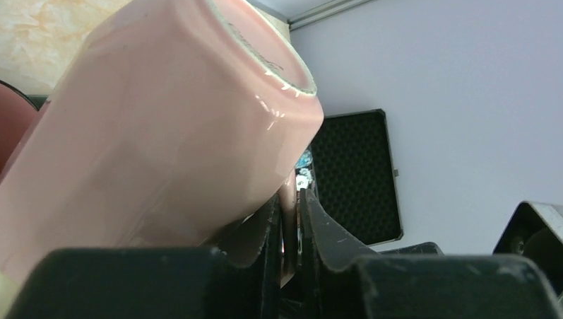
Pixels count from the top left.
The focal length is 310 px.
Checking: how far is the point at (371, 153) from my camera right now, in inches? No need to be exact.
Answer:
30 in
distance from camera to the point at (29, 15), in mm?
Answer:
336 mm
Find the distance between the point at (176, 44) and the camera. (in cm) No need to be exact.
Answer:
8 cm
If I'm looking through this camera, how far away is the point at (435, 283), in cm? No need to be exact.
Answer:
3 cm
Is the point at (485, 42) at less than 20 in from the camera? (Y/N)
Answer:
N
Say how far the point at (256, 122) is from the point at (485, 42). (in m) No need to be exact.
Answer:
0.76 m
